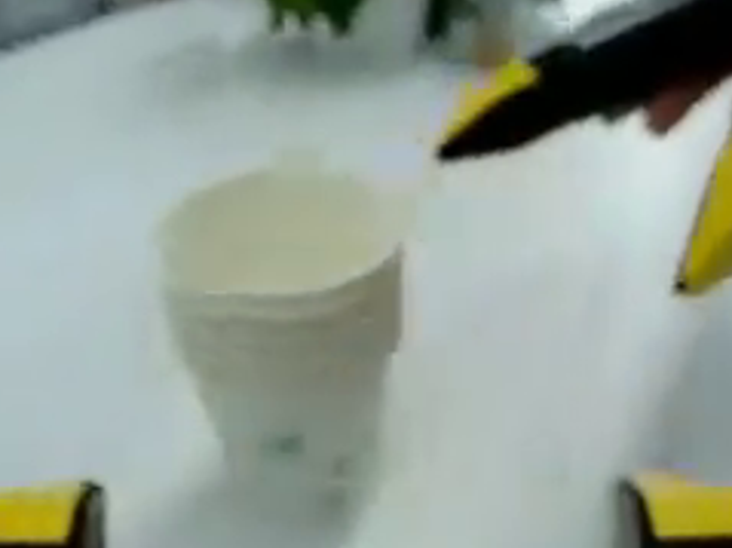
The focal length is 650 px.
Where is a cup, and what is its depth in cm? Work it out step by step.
Location: (280, 255)
Edges: (281, 166), (281, 488)
Span in the image = 488 − 166 = 322 px
Physical span ≈ 11.0 cm
Depth = focal length × physical span ÷ span in the image = 650 × 11.0 ÷ 322 = 22.2 cm
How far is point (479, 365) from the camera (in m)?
0.296
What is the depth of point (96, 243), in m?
0.410
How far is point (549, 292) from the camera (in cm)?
34.3
